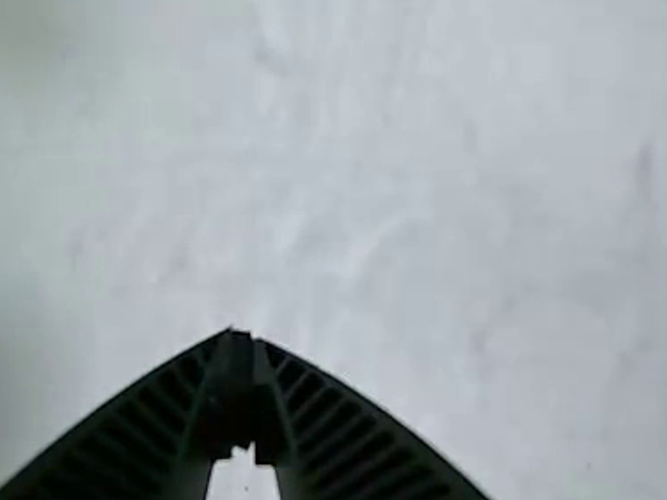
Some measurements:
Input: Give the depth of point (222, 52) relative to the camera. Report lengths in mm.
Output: Around 171 millimetres.
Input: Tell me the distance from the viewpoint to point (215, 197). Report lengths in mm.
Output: Somewhere near 181 millimetres.
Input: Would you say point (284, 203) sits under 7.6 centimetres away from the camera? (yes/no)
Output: No.
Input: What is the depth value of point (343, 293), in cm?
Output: The camera is 18.9 centimetres from point (343, 293).
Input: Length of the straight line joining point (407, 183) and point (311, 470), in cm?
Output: Just about 9.3 centimetres.
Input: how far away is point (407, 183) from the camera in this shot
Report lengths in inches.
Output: 7.1 inches, roughly.
